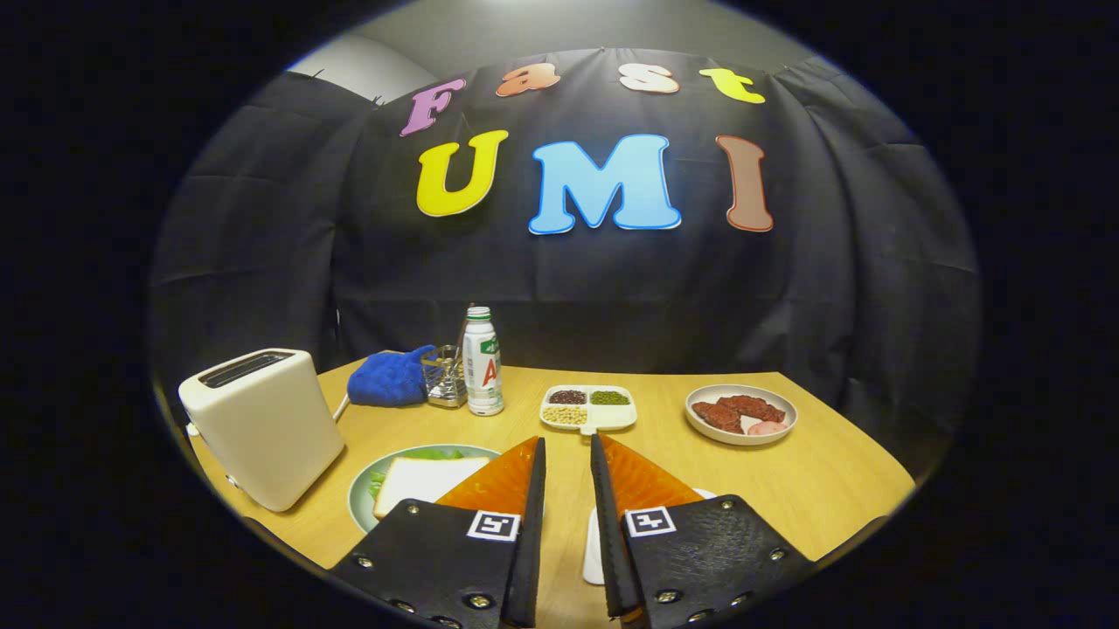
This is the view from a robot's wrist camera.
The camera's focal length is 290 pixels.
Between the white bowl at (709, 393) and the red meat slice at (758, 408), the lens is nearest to the red meat slice.
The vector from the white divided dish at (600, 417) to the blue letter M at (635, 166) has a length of sixty-three centimetres.
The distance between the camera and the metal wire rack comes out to forty-six centimetres.
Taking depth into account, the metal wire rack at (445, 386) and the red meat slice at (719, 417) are forty-seven centimetres apart.
